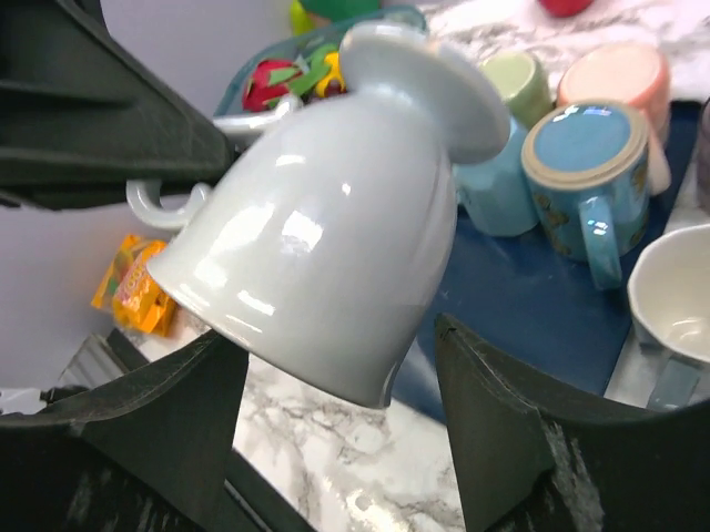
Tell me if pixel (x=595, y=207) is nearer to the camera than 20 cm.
no
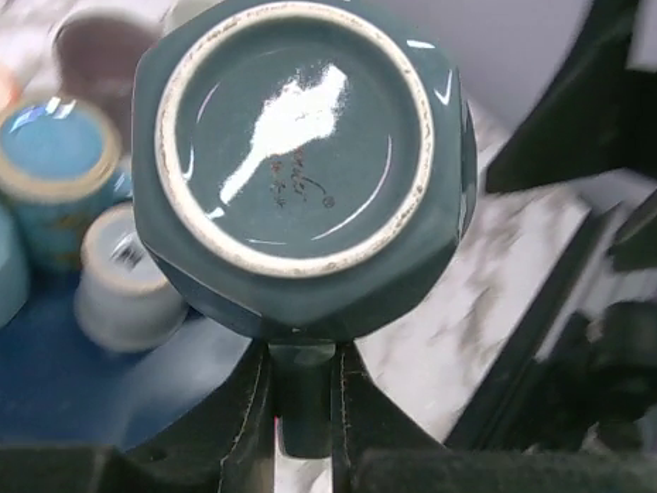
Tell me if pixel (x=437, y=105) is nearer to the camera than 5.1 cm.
no
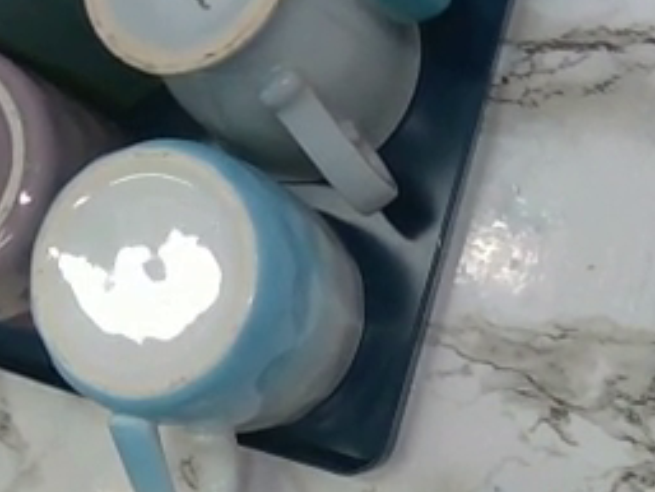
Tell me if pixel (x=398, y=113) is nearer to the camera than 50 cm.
yes
